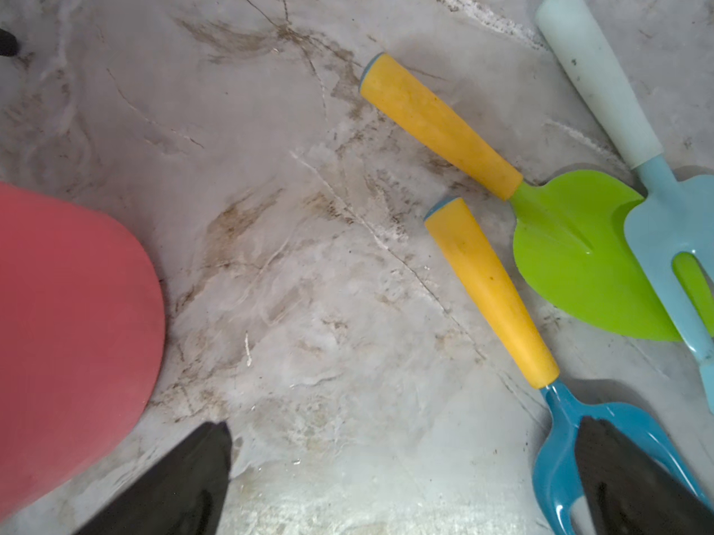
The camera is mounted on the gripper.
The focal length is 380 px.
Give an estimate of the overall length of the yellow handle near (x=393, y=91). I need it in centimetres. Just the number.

10.0

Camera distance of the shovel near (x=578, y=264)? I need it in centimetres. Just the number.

20.4

